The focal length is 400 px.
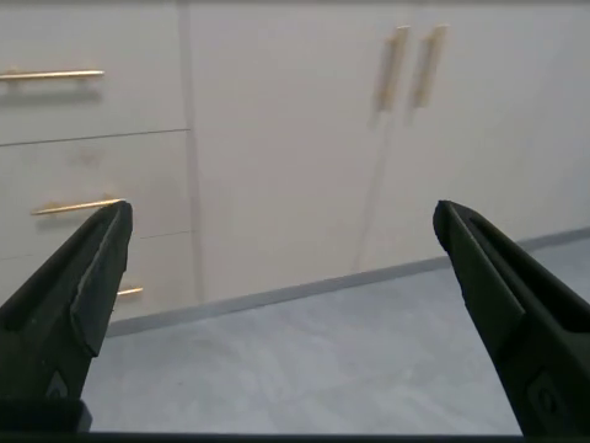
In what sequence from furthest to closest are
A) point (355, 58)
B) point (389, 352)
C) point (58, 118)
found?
point (389, 352), point (355, 58), point (58, 118)

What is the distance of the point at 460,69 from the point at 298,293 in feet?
2.214

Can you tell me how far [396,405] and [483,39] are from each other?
0.829m

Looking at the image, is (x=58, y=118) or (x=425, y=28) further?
(x=425, y=28)

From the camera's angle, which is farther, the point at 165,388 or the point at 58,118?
the point at 165,388

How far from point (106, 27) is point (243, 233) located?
1.663 ft

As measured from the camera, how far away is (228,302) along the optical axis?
3.457 ft

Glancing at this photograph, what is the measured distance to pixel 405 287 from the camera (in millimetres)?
1208

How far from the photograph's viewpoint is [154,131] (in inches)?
27.60

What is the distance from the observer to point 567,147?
4.034 feet

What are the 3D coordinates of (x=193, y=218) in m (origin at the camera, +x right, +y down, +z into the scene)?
(-0.220, -0.007, 0.850)

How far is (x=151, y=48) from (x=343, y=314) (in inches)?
31.57

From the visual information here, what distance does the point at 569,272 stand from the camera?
1.387 metres

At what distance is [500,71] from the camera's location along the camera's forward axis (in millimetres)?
944

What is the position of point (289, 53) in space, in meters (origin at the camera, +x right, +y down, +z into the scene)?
(-0.012, -0.301, 0.721)

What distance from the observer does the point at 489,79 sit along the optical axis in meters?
0.948

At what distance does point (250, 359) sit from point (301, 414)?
16.9 cm

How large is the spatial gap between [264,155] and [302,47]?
0.220 metres

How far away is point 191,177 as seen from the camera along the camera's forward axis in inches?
31.03

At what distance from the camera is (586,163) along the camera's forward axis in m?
1.320

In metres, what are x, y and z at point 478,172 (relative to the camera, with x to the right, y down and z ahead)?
(0.494, -0.132, 1.139)

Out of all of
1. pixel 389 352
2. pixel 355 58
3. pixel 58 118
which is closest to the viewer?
pixel 58 118
